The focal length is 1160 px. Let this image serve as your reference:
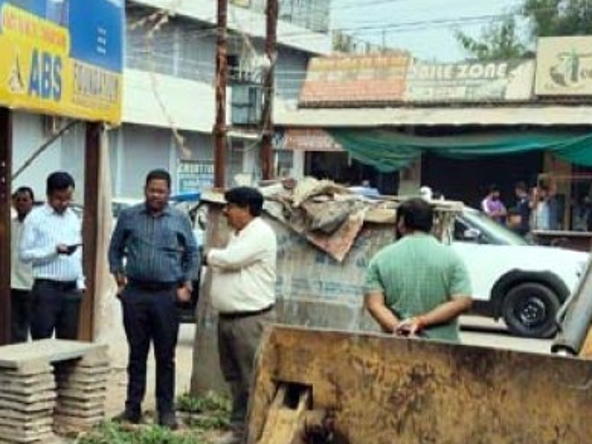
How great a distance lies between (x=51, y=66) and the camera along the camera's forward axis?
8.43 meters

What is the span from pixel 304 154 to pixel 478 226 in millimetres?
16753

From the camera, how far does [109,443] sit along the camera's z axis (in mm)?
7301

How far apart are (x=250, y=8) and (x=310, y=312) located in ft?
94.5

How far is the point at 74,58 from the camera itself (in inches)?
351

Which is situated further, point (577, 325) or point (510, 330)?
point (510, 330)

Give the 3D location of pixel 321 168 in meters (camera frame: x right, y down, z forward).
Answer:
(0.67, -1.40, 30.62)

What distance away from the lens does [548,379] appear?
351 cm

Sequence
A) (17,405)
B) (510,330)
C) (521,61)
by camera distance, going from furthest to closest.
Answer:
(521,61), (510,330), (17,405)

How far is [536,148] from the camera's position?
2308 cm

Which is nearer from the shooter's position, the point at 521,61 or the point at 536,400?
the point at 536,400

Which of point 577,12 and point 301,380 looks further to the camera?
point 577,12

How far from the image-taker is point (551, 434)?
350 centimetres

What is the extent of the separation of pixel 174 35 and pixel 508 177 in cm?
1155

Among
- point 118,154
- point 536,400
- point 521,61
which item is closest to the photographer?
point 536,400

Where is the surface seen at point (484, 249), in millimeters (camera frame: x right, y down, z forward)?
(2266, 330, 13903)

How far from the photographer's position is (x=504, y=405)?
359 cm

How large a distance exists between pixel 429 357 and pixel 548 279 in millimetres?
10084

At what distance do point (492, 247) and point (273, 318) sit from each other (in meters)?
6.53

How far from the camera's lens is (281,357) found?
13.2 ft

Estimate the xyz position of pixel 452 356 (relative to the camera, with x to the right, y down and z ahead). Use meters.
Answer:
(0.50, 0.43, 3.70)

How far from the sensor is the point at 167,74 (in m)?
32.7

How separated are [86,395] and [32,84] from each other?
2.14 metres
